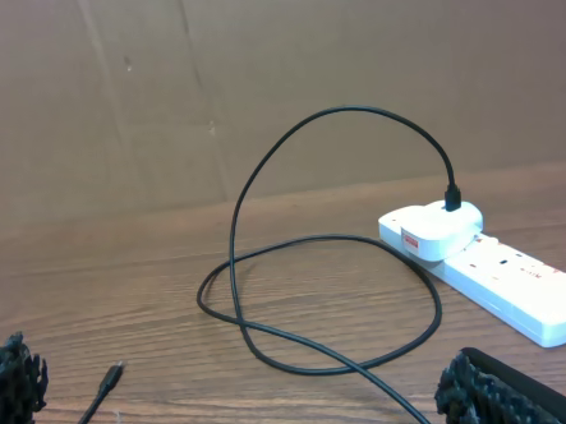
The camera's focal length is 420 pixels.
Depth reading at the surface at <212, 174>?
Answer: The range from the camera to the surface at <212, 174> is 643 millimetres.
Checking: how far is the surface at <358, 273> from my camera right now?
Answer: In this image, the depth of the surface at <358, 273> is roughly 429 millimetres.
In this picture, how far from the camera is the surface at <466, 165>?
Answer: The surface at <466, 165> has a depth from the camera of 608 millimetres.
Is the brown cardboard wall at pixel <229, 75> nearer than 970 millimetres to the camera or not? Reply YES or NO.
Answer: YES
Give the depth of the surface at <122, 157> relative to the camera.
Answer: The z-distance from the camera to the surface at <122, 157> is 644 millimetres.
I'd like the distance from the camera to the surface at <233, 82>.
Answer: The surface at <233, 82> appears at a camera distance of 584 millimetres.
